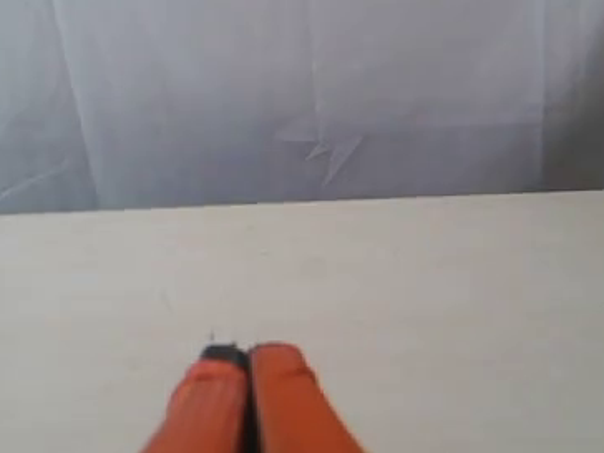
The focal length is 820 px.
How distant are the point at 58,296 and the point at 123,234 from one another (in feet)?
0.299

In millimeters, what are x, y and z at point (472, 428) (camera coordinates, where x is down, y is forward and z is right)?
(125, 524, 105)

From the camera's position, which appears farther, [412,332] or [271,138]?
[271,138]

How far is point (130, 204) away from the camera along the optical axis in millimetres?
886

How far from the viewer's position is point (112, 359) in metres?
0.588

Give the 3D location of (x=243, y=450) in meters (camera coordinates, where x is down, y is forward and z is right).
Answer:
(0.026, 0.095, -0.007)

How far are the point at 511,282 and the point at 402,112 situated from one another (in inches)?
9.29

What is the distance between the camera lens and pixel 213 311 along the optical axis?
2.063ft

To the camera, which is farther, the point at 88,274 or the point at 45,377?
the point at 88,274

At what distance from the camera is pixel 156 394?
55.8 centimetres

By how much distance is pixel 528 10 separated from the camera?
74.7cm

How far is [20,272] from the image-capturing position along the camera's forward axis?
26.80 inches

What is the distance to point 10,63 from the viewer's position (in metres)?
0.794

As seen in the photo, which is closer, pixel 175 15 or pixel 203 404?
pixel 203 404

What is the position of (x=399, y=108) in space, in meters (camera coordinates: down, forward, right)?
(-0.116, 0.806, 0.095)

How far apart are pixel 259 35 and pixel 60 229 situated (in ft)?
0.852

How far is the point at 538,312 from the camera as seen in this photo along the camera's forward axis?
61.0cm

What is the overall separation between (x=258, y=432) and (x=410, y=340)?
503 millimetres

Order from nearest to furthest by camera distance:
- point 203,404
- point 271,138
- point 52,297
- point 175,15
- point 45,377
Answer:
point 203,404 < point 45,377 < point 52,297 < point 175,15 < point 271,138

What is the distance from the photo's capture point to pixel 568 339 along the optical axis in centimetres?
58.6

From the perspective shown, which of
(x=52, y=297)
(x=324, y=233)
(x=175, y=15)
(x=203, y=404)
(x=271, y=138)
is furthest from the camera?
(x=271, y=138)

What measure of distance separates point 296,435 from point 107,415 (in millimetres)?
482

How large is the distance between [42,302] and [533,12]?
498 millimetres
